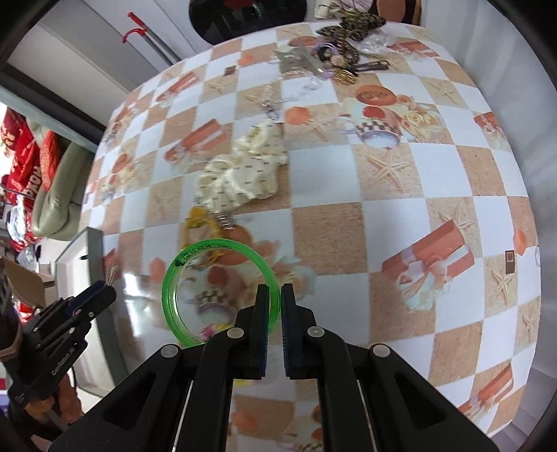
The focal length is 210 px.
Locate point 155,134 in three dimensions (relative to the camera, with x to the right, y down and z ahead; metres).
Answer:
(-0.197, -0.173, 0.289)

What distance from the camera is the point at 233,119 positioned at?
0.795 feet

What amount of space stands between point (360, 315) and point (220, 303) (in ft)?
0.437

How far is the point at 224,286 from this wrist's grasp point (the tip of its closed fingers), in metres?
0.091

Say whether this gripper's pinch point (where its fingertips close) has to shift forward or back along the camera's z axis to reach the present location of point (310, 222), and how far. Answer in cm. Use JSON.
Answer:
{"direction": "forward", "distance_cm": 6.3}

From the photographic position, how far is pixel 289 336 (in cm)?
7.5

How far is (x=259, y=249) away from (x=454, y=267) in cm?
19.0

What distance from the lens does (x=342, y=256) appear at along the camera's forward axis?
0.588ft

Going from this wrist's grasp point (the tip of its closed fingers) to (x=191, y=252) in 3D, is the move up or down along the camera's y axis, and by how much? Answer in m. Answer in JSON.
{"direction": "up", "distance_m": 0.027}

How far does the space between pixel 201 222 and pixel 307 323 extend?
0.574 ft

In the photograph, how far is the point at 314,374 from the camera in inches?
2.47

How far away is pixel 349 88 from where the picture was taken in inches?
8.12

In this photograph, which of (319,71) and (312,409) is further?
(319,71)

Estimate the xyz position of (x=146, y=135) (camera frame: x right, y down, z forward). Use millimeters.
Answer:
(-223, -180, 298)

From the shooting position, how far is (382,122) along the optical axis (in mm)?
188

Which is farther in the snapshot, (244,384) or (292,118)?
(292,118)

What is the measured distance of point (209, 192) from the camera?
19.7cm

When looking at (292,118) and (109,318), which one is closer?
(292,118)

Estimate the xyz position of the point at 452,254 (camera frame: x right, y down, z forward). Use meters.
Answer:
(0.168, 0.016, 0.148)

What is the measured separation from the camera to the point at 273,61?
9.74 inches

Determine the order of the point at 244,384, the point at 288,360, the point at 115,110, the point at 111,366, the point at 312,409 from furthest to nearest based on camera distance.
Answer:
the point at 115,110 > the point at 111,366 > the point at 244,384 > the point at 312,409 > the point at 288,360

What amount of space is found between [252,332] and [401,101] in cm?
28.1

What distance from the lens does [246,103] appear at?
0.243 m

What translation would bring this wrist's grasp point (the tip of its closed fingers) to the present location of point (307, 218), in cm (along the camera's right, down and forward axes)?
(3.1, -5.4, 6.4)

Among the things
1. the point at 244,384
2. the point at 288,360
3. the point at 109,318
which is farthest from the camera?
the point at 109,318

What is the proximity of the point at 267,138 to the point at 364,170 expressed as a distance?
3.80 inches

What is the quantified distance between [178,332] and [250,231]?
0.381ft
